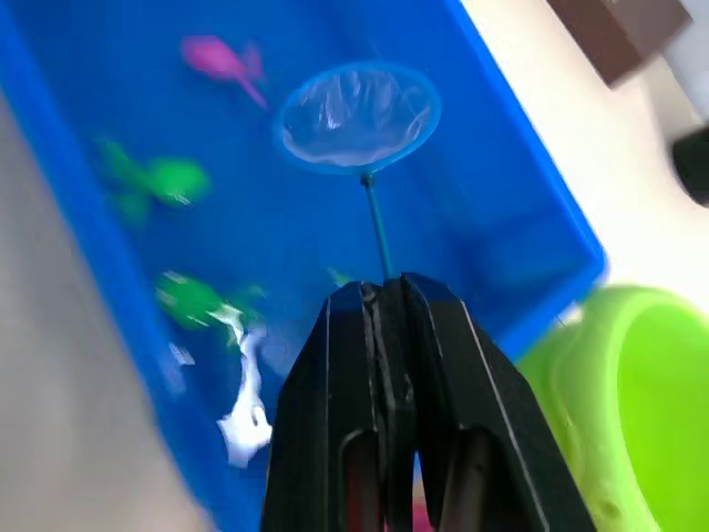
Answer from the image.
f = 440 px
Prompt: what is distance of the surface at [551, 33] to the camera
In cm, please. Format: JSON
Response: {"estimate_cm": 42.9}

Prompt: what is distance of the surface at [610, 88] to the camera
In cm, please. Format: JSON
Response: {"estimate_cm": 45.0}

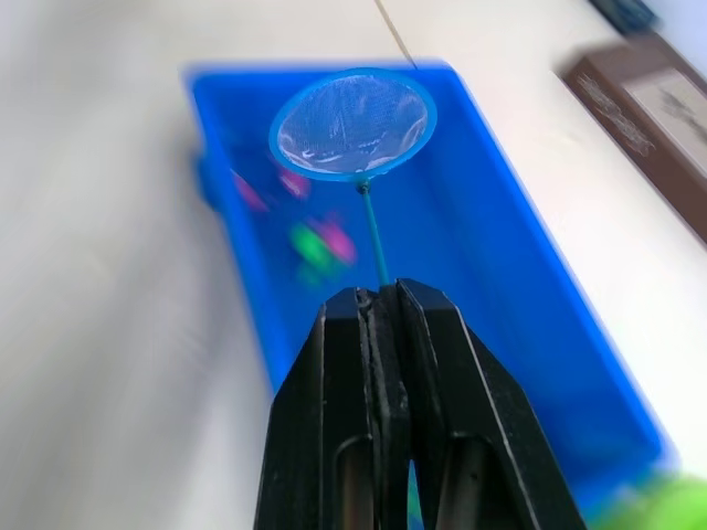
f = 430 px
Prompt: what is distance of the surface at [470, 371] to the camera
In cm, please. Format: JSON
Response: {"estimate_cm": 6.4}

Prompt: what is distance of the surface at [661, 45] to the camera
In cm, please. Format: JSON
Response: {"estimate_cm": 53.9}

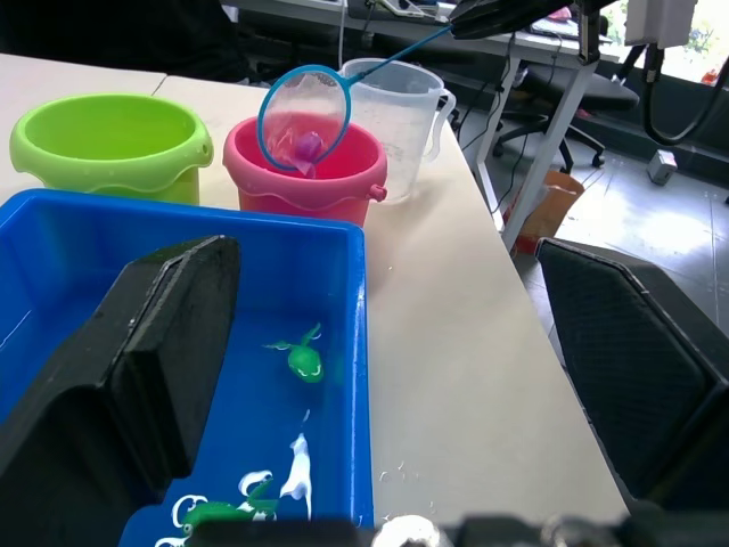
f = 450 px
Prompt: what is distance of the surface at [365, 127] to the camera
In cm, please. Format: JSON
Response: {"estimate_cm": 38.8}

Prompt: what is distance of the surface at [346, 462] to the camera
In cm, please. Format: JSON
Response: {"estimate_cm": 16.4}

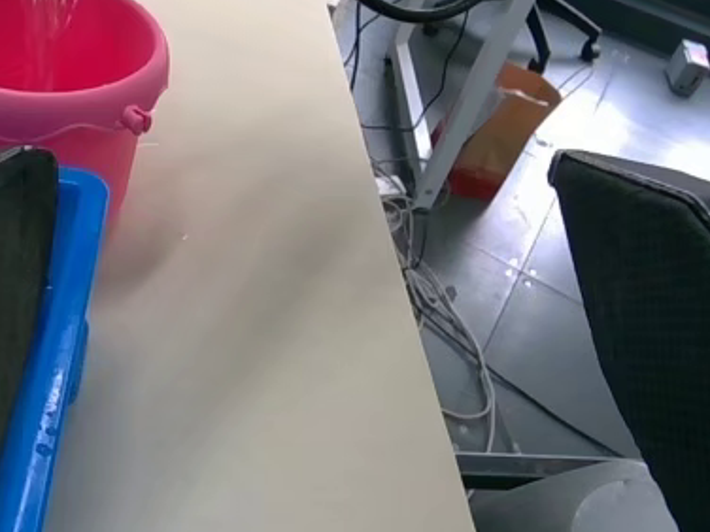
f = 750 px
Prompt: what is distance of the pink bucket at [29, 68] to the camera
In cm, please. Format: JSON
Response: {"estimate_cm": 31.3}

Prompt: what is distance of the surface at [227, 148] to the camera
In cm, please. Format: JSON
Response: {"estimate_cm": 41.5}

